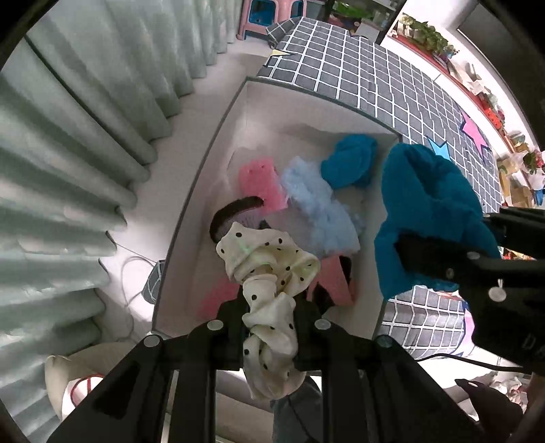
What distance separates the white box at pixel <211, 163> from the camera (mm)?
190mm

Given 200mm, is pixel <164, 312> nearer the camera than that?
yes

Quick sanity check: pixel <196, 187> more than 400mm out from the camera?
no

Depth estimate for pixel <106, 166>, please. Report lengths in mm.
548mm

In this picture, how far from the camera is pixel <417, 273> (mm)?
87mm

